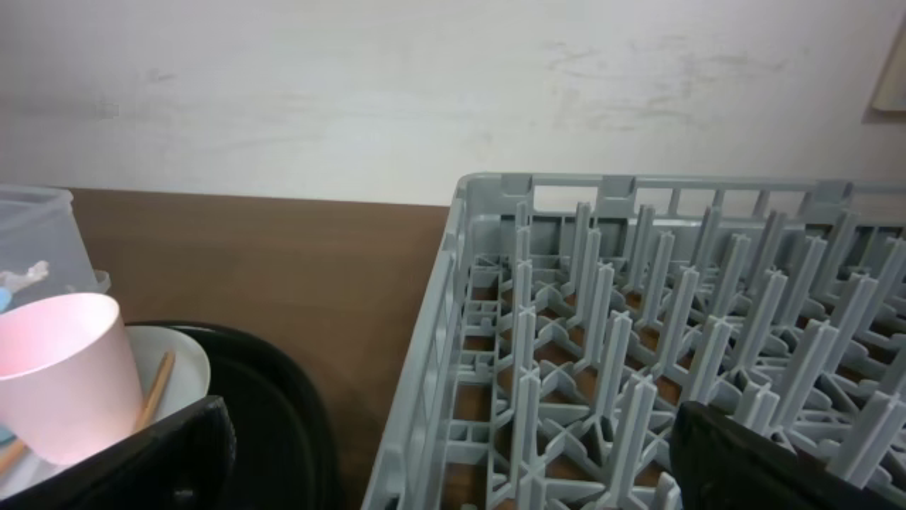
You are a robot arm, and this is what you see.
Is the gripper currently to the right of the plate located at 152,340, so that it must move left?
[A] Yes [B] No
A

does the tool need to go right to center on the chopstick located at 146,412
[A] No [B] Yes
A

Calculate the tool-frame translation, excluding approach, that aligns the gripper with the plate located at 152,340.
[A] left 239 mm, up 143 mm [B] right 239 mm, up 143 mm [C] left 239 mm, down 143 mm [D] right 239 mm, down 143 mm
C

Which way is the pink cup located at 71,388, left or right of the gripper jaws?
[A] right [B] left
B

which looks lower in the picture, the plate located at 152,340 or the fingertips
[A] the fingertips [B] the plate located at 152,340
A

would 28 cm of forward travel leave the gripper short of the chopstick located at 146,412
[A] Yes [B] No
B

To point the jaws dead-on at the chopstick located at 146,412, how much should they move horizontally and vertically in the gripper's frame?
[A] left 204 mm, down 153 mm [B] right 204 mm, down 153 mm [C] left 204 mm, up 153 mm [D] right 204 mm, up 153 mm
A

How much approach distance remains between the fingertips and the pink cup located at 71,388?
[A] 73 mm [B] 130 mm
B

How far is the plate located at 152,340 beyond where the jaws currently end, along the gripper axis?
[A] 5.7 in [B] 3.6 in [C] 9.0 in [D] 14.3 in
C

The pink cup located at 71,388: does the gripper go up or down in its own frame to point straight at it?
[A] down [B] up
A

